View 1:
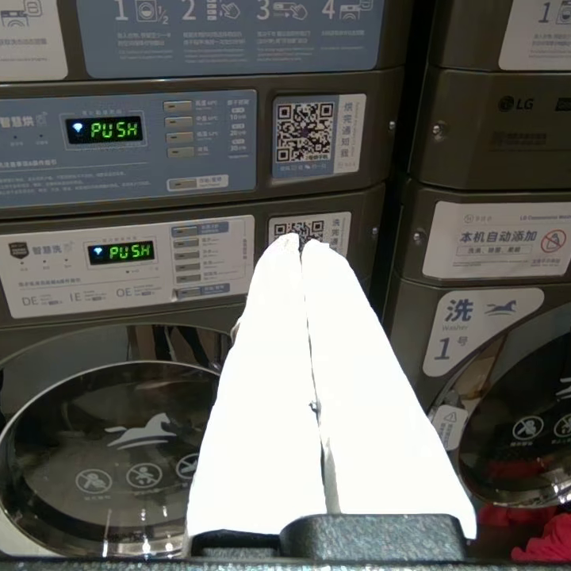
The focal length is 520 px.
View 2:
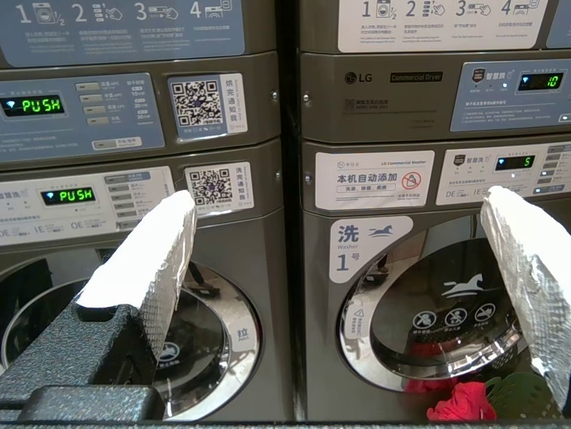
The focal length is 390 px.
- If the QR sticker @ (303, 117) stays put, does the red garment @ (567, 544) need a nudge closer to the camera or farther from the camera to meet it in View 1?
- closer
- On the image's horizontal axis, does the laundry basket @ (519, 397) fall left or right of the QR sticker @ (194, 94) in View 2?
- right
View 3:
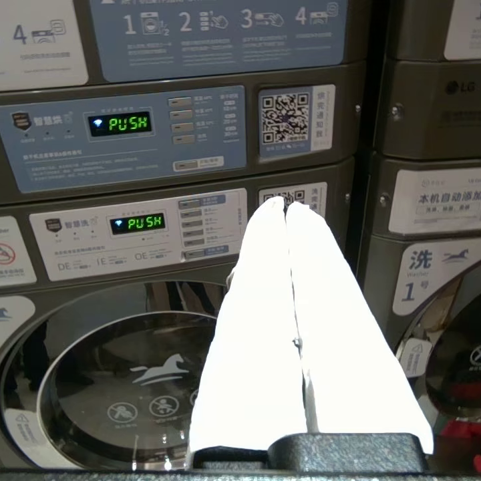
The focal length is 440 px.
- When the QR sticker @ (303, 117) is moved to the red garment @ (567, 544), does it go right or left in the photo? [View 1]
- right
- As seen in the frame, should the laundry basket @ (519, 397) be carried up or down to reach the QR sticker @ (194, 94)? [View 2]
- up
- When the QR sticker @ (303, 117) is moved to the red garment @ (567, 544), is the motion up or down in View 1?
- down
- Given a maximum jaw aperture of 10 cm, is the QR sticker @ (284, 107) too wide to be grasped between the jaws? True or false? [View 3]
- false
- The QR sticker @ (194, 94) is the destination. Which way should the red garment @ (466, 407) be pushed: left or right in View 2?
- left
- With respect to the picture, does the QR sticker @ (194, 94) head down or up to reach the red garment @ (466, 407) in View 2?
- down
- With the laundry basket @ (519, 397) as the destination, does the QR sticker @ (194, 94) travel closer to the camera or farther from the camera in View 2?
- farther
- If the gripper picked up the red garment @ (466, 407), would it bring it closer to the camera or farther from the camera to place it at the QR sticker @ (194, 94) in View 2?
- closer
